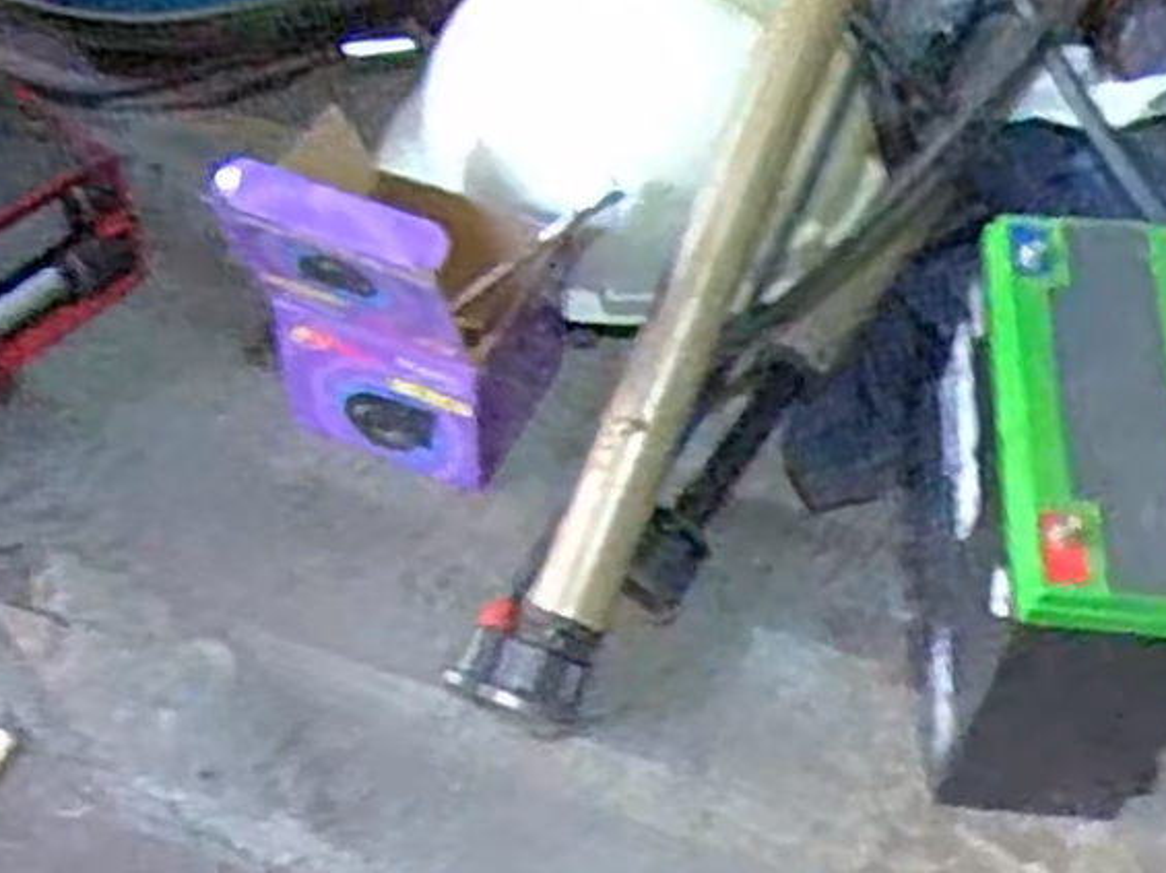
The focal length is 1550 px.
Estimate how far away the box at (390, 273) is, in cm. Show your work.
Edges: (207, 190), (565, 323)
Physical span: about 16.8 cm
Apparent span = sqrt((565 - 207)^2 + (323 - 190)^2) = 382 px
Distance = focal length * physical span / apparent span = 1550 * 16.8 / 382 = 68.2 cm
